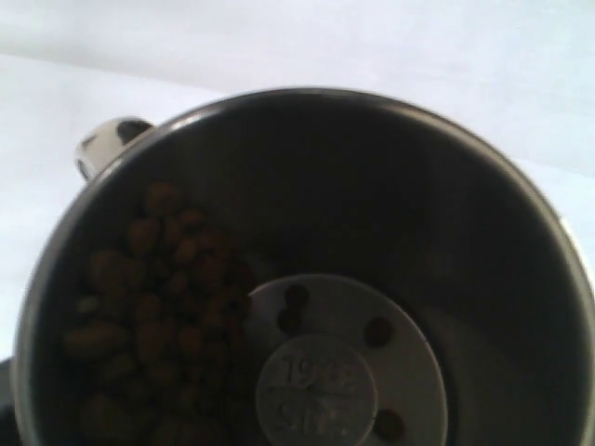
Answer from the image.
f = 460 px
In this picture, how far from the camera is the spot at pixel (x=519, y=28)? Answer: Roughly 55.2 cm.
Find the depth of the spot at pixel (x=420, y=32). Answer: Roughly 55.0 cm.
Tell me the distance between the spot at pixel (x=492, y=48) and the spot at pixel (x=519, y=28). Answer: Roughly 4.0 cm.
Tell me how far into the scene the spot at pixel (x=62, y=144) sits, measured from the camera. Answer: Roughly 52.2 cm.
For this image, determine the depth of the spot at pixel (x=492, y=48). Answer: Roughly 55.2 cm.
please estimate depth for the spot at pixel (x=434, y=20) Answer: Roughly 55.0 cm.
